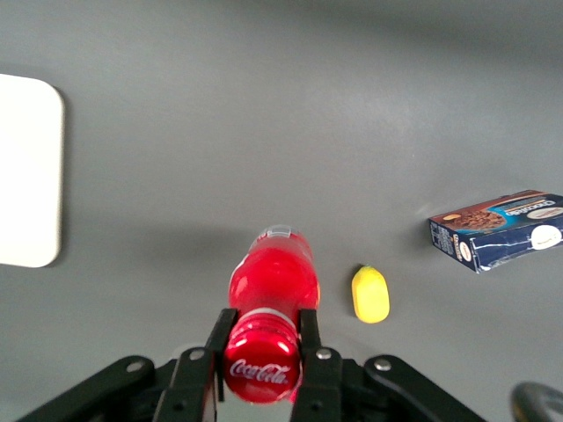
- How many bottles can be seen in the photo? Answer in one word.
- One
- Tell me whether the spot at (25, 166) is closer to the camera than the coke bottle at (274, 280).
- No.
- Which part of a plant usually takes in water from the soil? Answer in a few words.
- The roots
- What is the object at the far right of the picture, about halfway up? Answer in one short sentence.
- It is a dark blue box with a picture of cookies on it.
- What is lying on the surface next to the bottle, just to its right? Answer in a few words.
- A small yellow object
